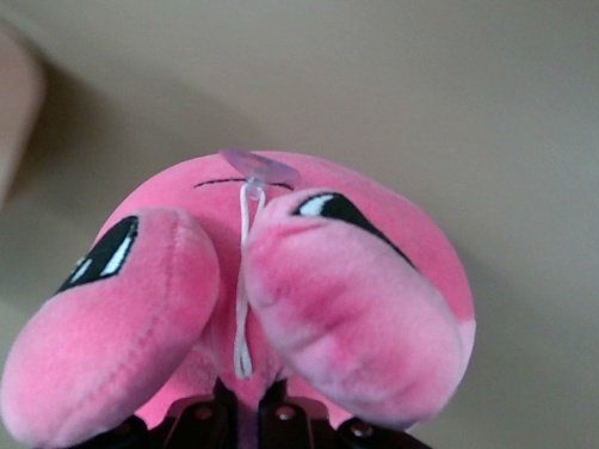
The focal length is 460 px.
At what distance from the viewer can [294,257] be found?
10.4 cm

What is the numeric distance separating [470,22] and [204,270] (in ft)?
1.133

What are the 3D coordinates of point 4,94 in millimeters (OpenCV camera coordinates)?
(-228, -100, 345)

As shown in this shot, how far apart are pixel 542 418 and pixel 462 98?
1.085ft

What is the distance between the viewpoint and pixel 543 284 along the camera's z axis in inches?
16.80

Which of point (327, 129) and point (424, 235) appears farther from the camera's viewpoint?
point (327, 129)

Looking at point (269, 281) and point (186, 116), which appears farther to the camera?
point (186, 116)

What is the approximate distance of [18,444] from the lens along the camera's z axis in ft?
1.767

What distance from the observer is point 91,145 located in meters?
0.418

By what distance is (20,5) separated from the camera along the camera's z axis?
0.384 meters

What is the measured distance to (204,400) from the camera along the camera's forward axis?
125 mm

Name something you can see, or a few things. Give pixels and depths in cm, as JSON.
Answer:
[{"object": "toy", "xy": [346, 283], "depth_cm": 10.0}]

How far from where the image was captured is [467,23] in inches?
14.32

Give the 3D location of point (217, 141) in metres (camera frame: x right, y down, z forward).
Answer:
(-0.073, -0.074, 0.409)

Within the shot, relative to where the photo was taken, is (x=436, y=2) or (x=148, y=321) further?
(x=436, y=2)

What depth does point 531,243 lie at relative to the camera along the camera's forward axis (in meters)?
0.416

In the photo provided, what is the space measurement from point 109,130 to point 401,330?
0.388m

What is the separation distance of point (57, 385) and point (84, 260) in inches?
1.35
